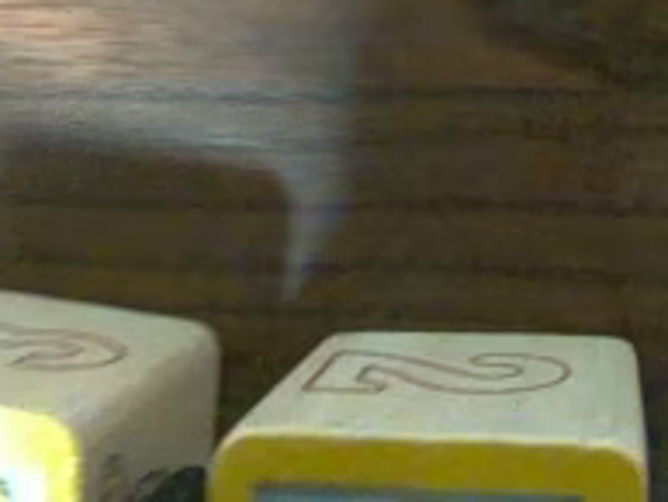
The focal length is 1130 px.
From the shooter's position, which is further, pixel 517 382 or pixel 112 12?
pixel 112 12

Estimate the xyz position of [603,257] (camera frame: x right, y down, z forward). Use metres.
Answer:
(0.025, 0.001, 0.100)

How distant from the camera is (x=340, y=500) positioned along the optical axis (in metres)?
0.078

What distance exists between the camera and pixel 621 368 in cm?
9.1

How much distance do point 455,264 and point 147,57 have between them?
1.38 inches

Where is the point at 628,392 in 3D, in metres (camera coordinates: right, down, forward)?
(0.023, 0.011, 0.085)

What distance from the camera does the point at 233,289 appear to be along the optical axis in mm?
109

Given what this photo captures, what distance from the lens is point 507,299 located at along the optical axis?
0.338ft

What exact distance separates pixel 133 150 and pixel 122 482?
0.034 metres

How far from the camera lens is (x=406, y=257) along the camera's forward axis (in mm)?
105

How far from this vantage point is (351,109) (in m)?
0.104

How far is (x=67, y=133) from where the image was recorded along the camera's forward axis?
0.364 ft

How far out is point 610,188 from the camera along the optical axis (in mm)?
99

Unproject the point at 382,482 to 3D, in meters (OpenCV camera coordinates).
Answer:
(0.003, 0.015, 0.077)

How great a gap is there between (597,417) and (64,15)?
2.51 inches

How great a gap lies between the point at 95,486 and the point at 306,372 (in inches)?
0.72

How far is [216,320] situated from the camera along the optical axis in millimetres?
110
